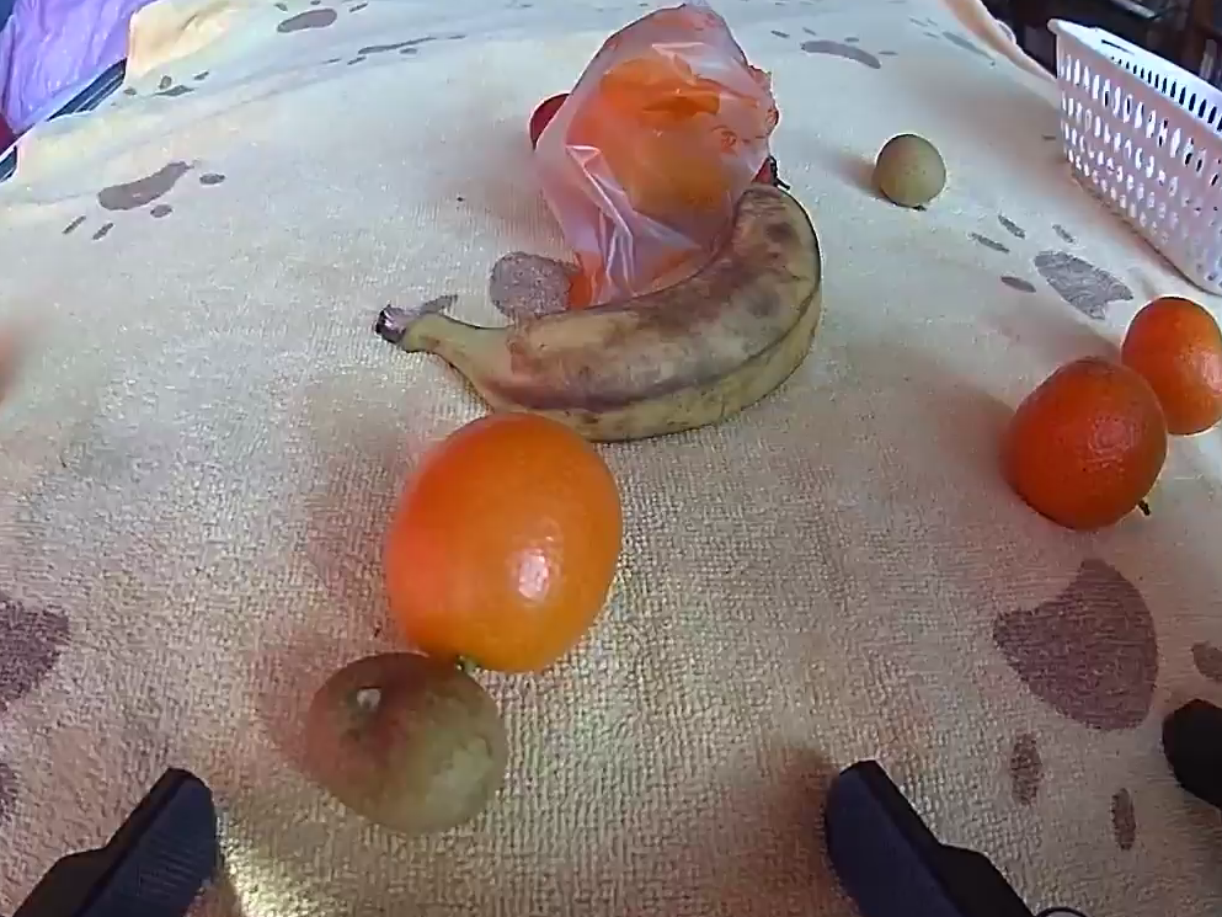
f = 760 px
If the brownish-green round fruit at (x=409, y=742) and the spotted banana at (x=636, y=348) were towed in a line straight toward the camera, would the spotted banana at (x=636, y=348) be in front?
no
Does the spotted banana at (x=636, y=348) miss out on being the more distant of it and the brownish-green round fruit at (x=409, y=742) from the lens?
no
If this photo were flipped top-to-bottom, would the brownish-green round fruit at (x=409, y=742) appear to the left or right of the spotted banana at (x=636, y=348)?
left
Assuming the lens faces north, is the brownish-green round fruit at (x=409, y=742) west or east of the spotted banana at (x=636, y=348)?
west
